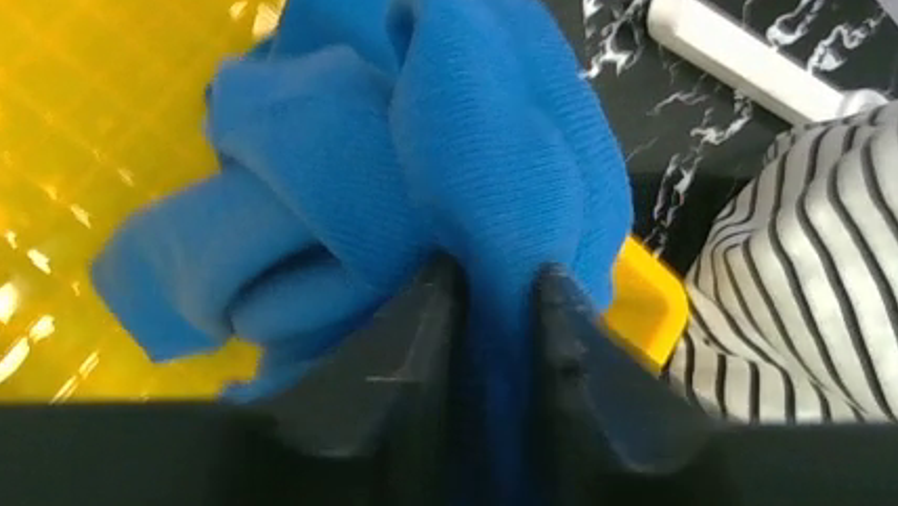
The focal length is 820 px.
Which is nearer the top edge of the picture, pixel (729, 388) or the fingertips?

the fingertips

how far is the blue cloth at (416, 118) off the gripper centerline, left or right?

left 1.6 centimetres

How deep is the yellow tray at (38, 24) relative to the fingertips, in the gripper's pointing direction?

roughly 20.4 centimetres

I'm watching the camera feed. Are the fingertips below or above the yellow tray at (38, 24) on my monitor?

below

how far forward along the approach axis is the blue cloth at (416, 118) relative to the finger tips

roughly 2.2 centimetres

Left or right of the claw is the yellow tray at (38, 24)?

left

